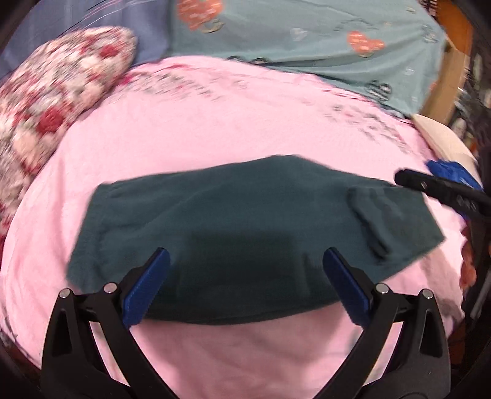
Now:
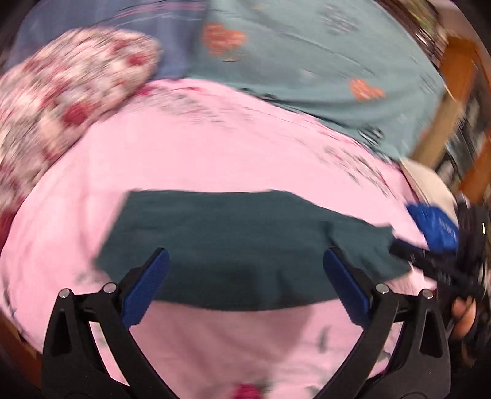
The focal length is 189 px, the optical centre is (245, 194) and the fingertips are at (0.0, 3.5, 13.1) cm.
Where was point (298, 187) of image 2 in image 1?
[308, 149]
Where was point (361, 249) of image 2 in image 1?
[390, 219]
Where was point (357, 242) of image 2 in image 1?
[385, 209]
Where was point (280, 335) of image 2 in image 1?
[309, 340]
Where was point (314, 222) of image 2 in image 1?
[332, 189]
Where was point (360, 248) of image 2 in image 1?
[389, 217]
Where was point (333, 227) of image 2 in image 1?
[355, 194]
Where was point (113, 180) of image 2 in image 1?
[92, 178]
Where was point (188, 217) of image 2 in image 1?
[170, 204]
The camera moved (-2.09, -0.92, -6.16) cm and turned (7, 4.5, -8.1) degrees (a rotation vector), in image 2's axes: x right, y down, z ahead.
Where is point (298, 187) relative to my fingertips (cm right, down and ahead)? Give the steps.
Same point in image 1: (308, 149)
Lens distortion: small
With the camera's turn undone = (308, 149) rotated by (-7, -4.5, 8.1) degrees = (295, 181)
Parallax in y = 181 - 187 = -6 px, too small to triangulate
Estimated depth ≈ 37.2 cm
Right of the camera ≈ 10.7 cm
Down from the camera ≈ -1.6 cm
From the fingertips = (right, down, depth) - fingertips = (10.7, -1.6, 37.2) - (0.0, 3.5, 13.1) = (10.7, -5.1, 24.1) cm
If I closed now, would that point be between the fingertips? no
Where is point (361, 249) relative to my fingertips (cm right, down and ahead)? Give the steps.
Same point in image 1: (390, 219)
Lens distortion: too large to triangulate
Estimated depth ≈ 27.3 cm
Right of the camera ≈ 20.1 cm
Down from the camera ≈ 9.5 cm
From the fingertips = (right, down, depth) - fingertips = (20.1, 9.5, 27.3) - (0.0, 3.5, 13.1) = (20.1, 6.0, 14.2) cm
If I closed now, would that point be between the fingertips? no
